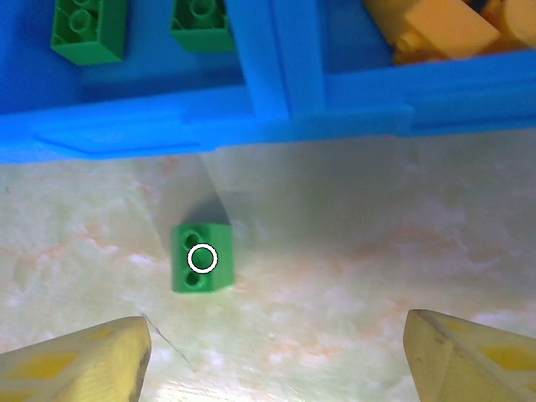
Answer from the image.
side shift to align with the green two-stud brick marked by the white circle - 3 centimetres to the left.
